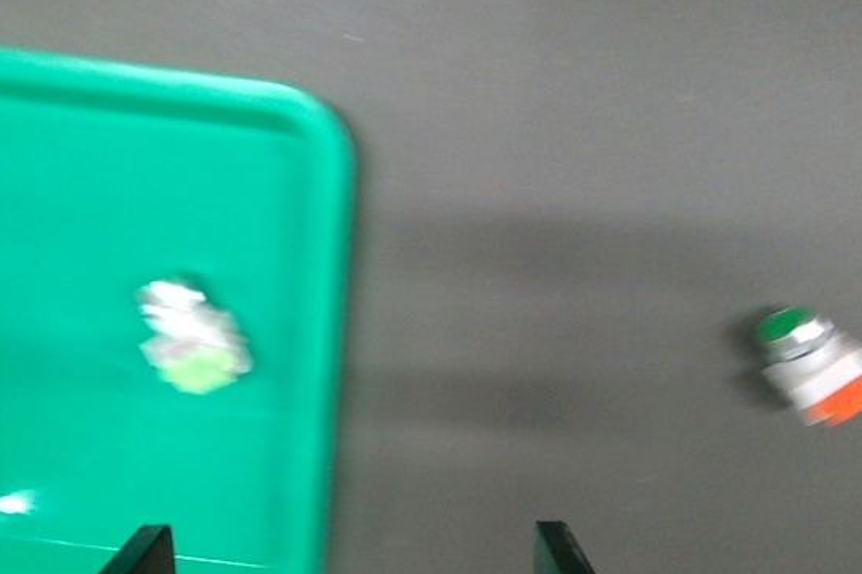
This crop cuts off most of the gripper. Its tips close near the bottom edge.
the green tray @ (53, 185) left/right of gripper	left
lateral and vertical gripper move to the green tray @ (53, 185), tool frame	17 cm to the left, then 13 cm up
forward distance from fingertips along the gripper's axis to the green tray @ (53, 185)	18 cm
